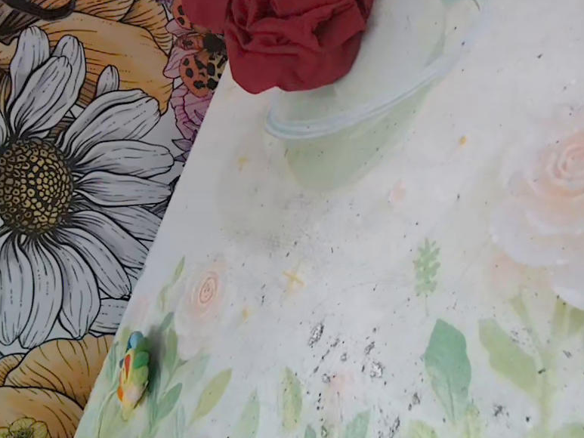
Seen from the camera, the spot at pixel (364, 171) lies at a depth of 39.7 centimetres.
The spot at pixel (72, 359) has a depth from the camera of 71.9 centimetres.
From the look of it, the spot at pixel (125, 139) is 72.2 centimetres from the camera.
The spot at pixel (73, 390) appears at a camera distance of 72.4 centimetres.
Taking depth into account, the spot at pixel (139, 235) and the spot at pixel (367, 383) are 49.1 centimetres apart.
Comparing the spot at pixel (367, 383) with the spot at pixel (288, 217), the nearer to the camera is the spot at pixel (367, 383).
